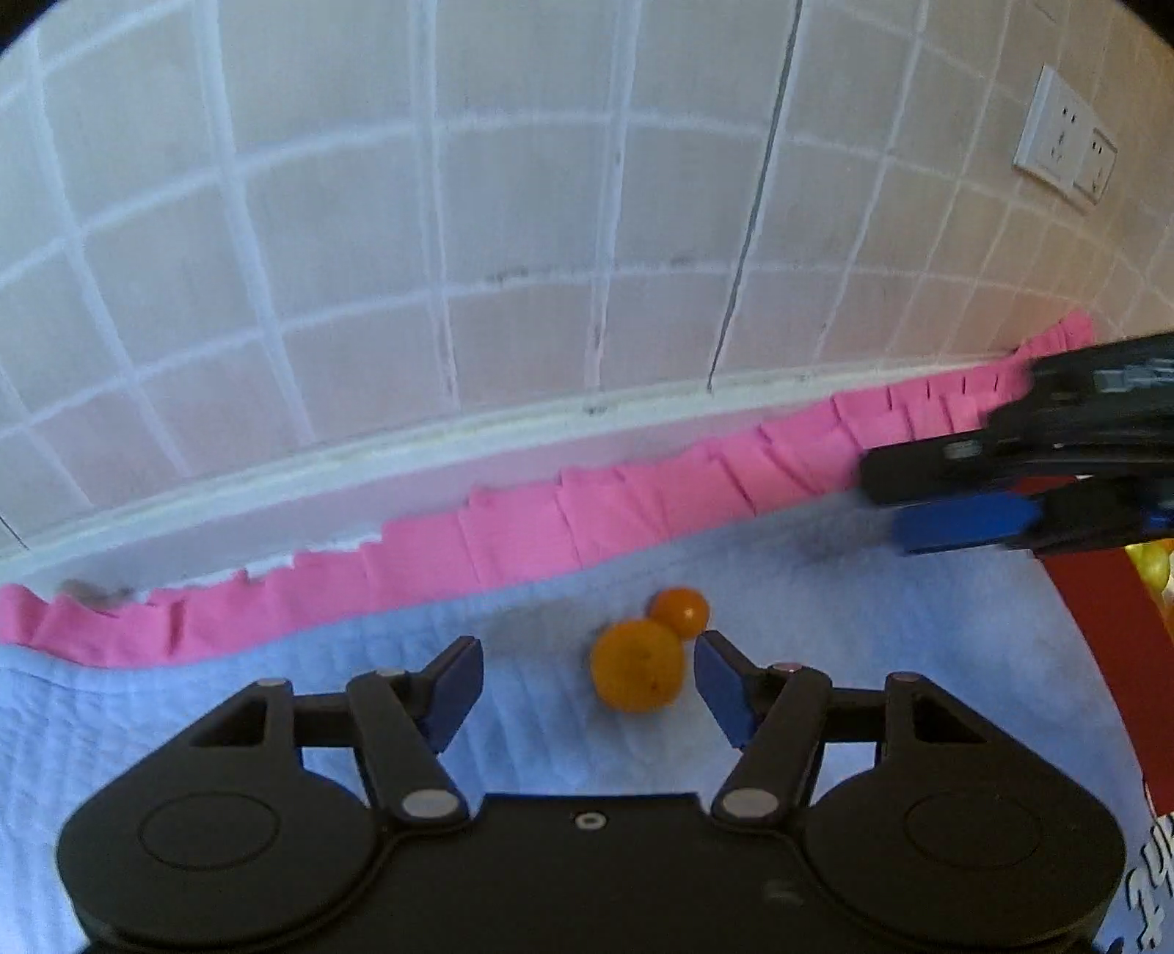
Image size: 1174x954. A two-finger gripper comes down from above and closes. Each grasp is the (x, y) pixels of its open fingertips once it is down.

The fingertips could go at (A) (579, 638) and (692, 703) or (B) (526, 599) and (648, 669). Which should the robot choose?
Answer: A

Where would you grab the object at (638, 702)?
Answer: [[569, 641], [699, 703]]

